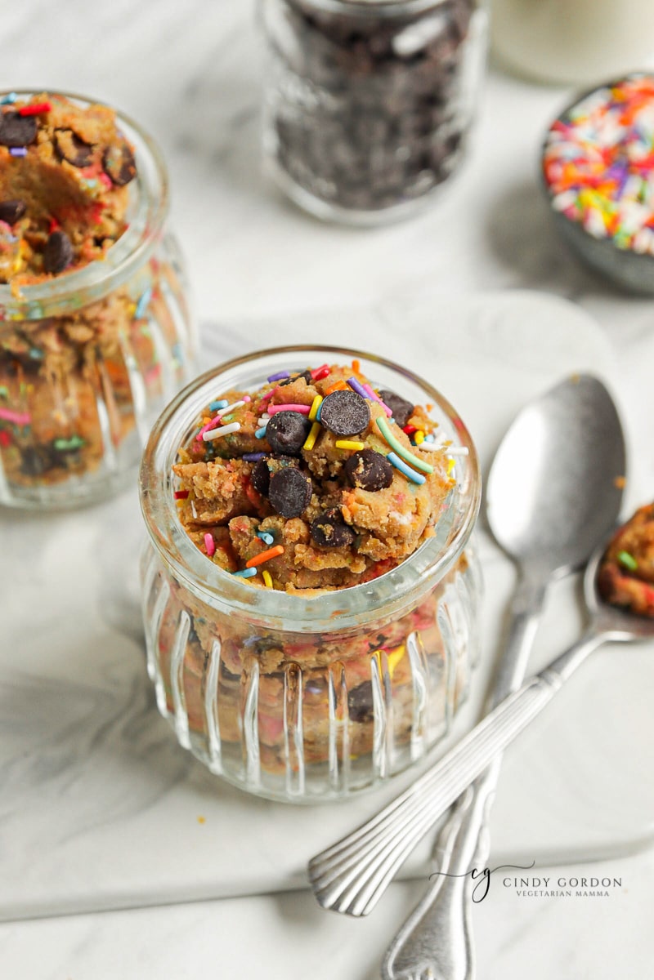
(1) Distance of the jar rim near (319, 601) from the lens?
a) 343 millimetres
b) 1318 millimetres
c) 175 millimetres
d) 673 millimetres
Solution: a
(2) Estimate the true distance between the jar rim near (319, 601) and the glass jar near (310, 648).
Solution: 16 millimetres.
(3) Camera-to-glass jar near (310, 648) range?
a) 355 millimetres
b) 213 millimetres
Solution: a
